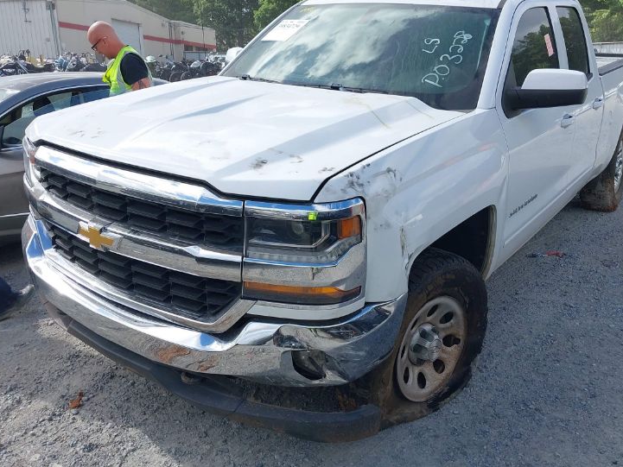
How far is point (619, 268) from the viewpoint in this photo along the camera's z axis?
4.64 m

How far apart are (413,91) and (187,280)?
5.35ft

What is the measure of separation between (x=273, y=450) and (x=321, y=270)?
1.12m

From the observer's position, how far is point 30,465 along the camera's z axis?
8.68 ft

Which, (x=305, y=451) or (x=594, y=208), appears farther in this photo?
(x=594, y=208)

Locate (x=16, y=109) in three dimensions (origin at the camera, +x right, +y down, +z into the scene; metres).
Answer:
(-2.37, -1.00, 4.80)

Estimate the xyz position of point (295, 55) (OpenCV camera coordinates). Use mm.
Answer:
(-98, -1128, 3715)

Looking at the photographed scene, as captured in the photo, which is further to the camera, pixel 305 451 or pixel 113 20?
pixel 113 20

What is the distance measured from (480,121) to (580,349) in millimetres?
1603

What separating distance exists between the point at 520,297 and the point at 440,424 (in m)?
1.68

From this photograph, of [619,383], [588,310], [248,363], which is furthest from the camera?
[588,310]

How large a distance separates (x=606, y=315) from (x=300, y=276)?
9.06 feet

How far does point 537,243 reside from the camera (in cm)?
525

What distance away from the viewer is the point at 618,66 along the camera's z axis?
5252 millimetres

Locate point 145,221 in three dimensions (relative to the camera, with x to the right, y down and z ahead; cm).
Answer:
(-64, -5, 229)

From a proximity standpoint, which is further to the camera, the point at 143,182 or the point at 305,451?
the point at 305,451

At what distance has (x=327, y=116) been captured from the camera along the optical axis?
2.67 meters

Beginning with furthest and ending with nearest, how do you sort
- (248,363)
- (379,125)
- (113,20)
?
1. (113,20)
2. (379,125)
3. (248,363)

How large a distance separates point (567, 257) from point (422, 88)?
2564 mm

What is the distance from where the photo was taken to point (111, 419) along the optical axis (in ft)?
9.61

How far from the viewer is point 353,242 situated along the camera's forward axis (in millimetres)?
2073

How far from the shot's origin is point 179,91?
10.9 ft

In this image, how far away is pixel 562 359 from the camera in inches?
133
